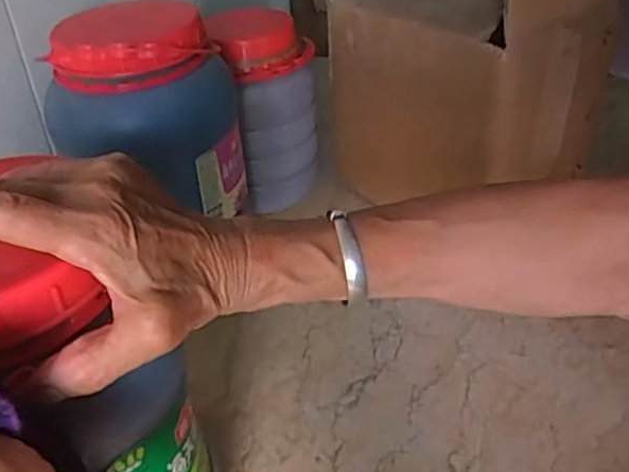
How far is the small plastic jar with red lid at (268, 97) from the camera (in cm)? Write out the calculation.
Endpoints: (248, 7), (295, 203)
Physical span ≈ 23.2 cm
Span in pixels = sqrt((295 - 248)^2 + (203 - 7)^2) = 202 px
Focal length ≈ 630 px
Depth = focal length * physical span / span in pixels = 630 * 23.2 / 202 = 72.4 cm
